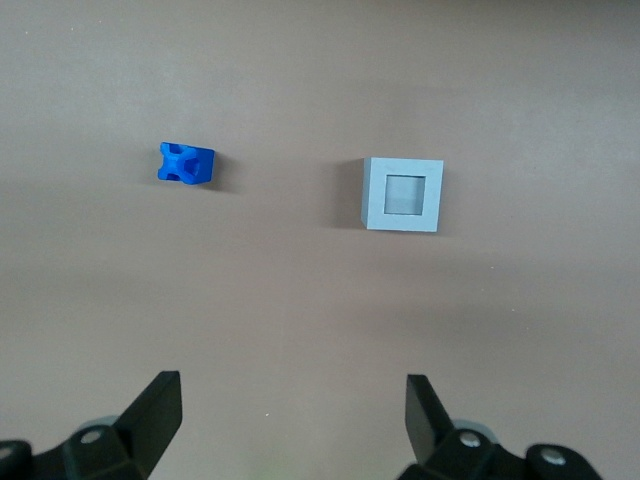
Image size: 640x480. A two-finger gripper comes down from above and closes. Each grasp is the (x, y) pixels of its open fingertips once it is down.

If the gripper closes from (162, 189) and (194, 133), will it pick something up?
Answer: Yes

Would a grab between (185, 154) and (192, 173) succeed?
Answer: No

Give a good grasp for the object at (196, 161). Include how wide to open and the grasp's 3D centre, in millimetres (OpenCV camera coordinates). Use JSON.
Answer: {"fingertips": [[183, 195], [184, 131]], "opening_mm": 81, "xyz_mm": [-180, -98, 492]}

